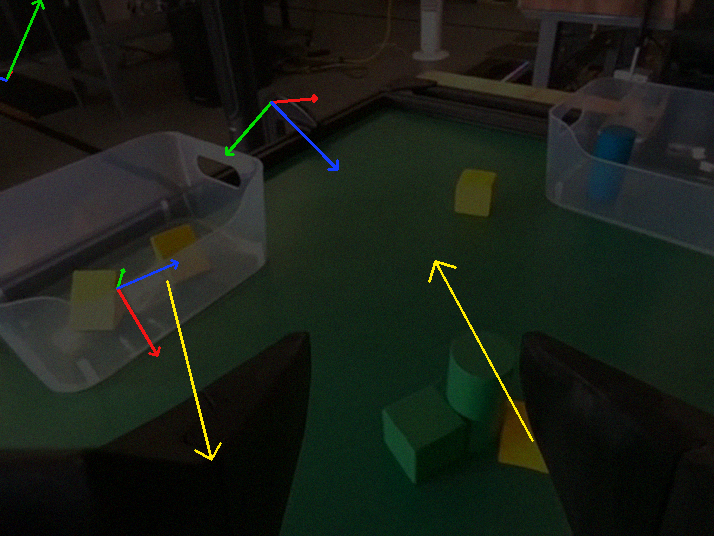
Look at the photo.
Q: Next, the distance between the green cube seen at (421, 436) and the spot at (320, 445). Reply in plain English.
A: The direct distance between the green cube seen at (421, 436) and the spot at (320, 445) works out to 6 cm.
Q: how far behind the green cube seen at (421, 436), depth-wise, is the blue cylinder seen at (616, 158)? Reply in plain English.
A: With the green cube seen at (421, 436) set to zero depth, the blue cylinder seen at (616, 158) sits at 17 cm.
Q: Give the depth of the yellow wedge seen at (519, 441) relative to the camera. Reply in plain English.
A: Relative to the camera, the yellow wedge seen at (519, 441) sits at a depth of 24 cm.
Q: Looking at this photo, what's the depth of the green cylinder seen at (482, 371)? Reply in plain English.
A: From the lens, the green cylinder seen at (482, 371) is about 22 cm away.
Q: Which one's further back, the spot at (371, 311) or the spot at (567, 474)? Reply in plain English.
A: Of the spot at (371, 311) and the spot at (567, 474), the more distant from the viewpoint is the spot at (371, 311).
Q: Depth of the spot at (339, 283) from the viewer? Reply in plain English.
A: The spot at (339, 283) lies at roughly 37 cm from the camera.
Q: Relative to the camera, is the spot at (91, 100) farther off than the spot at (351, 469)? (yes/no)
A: Yes
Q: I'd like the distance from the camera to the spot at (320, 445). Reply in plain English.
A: The spot at (320, 445) appears at a camera distance of 26 cm.
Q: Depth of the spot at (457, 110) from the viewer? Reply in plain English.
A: The camera sees the spot at (457, 110) at a depth of 61 cm.
